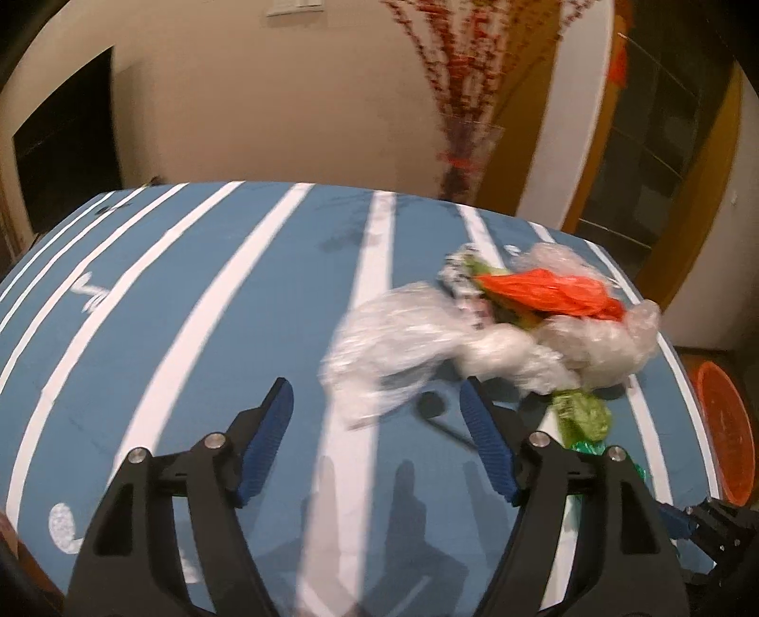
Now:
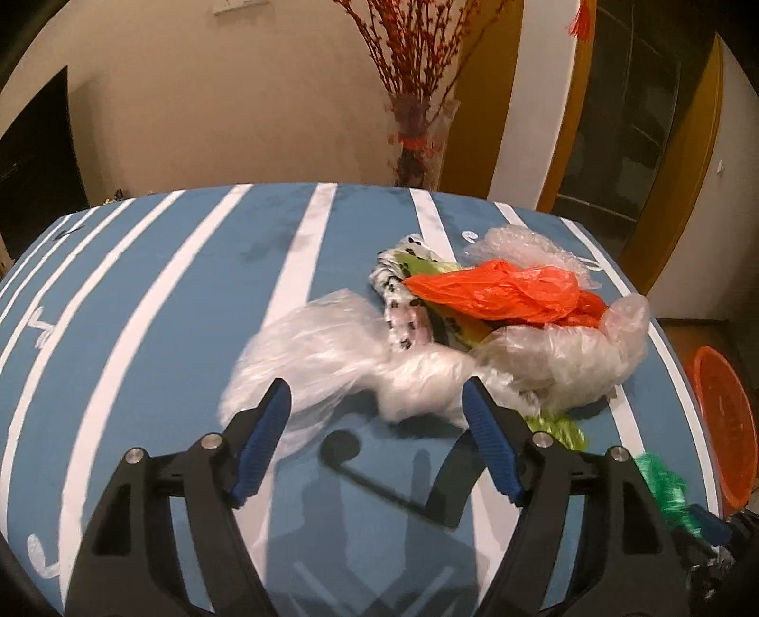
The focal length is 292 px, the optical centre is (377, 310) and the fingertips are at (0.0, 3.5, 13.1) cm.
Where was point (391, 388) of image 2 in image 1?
[475, 355]
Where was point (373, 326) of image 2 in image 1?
[453, 310]
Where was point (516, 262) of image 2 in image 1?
[554, 272]
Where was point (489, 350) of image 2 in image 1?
[543, 334]
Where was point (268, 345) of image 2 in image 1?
[366, 320]
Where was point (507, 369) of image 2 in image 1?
[556, 349]
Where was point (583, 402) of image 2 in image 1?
[608, 383]
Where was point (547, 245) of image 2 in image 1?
[579, 260]
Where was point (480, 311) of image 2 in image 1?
[537, 303]
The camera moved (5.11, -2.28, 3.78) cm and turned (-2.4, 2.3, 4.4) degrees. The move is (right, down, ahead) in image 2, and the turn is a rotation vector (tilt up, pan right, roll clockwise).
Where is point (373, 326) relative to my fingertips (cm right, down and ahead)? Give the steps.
Same point in image 1: (453, 310)
Lens distortion: small
Without the rotation = (453, 310) rotated by (2.4, -2.3, -4.4) degrees = (440, 292)
Parallax in x = 440 − 373 = 67 px
Pixels from centre = 440 − 377 = 63 px
Depth = (focal length × move right − pixels from centre × move ahead) ÷ parallax = (292 × 5.11 − 63 × 3.78) ÷ 67 = (1492.12 − 238.14) ÷ 67 = 1253.98 ÷ 67 = 18.7 cm
Right of the camera = (x − centre x) × depth ÷ focal length = (373 − 377) × 18.7 ÷ 292 = -0.3 cm
Down from the camera = (y − centre y) × depth ÷ focal length = (326 − 310) × 18.7 ÷ 292 = 1.0 cm
From the fingertips = (right, down, depth) − fingertips = (-0.3, 1.0, 18.7) − (0.0, 3.5, 13.1) = (-0.3, -2.5, 5.6) cm
If I closed now, would that point be between the fingertips? no
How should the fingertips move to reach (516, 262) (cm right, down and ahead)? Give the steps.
Same point in image 1: (554, 272)
Lens distortion: too large to triangulate
Depth ≈ 21.3 cm
Right of the camera ≈ 11.2 cm
Down from the camera ≈ -3.8 cm
From the fingertips = (right, down, depth) − fingertips = (11.2, -3.8, 21.3) − (0.0, 3.5, 13.1) = (11.2, -7.3, 8.2) cm
If I closed now, would that point be between the fingertips? no
